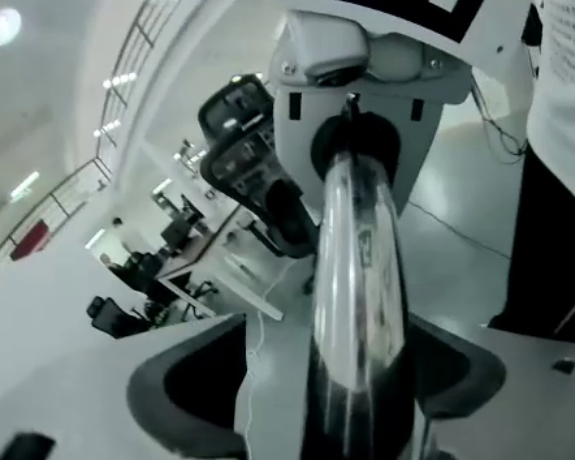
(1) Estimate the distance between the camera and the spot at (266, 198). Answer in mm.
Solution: 855 mm
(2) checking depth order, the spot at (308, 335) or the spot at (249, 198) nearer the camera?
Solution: The spot at (249, 198)
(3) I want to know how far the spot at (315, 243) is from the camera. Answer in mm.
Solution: 903 mm
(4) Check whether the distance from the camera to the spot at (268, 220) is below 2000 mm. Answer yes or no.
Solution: Yes
